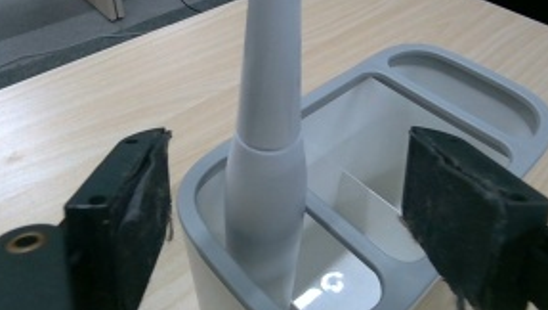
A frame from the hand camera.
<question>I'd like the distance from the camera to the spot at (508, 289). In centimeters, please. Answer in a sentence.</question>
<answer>Its depth is about 7.4 centimetres.</answer>
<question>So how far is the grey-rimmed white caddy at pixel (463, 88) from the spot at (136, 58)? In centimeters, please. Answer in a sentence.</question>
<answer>They're about 28.2 centimetres apart.</answer>
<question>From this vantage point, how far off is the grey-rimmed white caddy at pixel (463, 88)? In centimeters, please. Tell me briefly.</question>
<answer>Around 19.0 centimetres.</answer>
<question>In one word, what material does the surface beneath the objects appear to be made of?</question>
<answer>Wood</answer>
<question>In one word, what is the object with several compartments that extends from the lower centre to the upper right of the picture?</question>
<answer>Caddy</answer>
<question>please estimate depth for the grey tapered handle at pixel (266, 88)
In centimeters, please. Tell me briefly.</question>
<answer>Roughly 8.7 centimetres from the viewpoint.</answer>
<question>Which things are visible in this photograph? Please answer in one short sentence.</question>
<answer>A grey tapered object stands in a white caddy with a grey rim on a wooden tabletop, between two dark gripper jaws.</answer>
